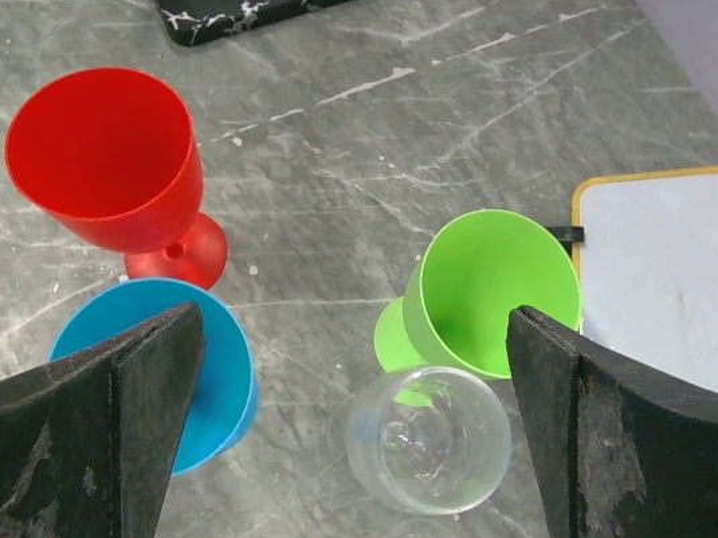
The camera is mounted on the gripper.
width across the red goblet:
81mm
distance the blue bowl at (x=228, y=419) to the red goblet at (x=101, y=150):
167mm
